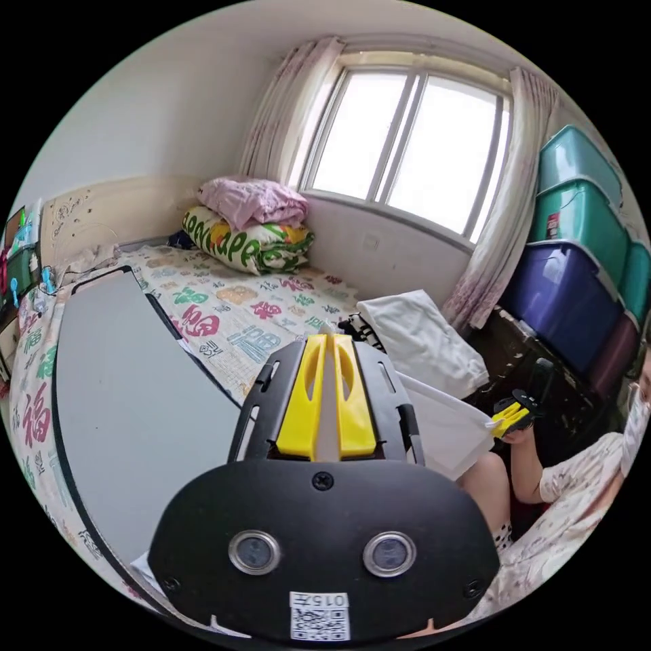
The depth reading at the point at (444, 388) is 0.61 m.
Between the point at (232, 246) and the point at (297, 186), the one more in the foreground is the point at (232, 246).
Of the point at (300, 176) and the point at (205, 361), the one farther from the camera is the point at (300, 176).
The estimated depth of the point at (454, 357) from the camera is 0.67 m.
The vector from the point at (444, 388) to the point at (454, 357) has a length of 0.14 m.
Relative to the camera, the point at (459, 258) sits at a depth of 1.27 m.
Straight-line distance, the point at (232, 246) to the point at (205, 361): 1.09 m.
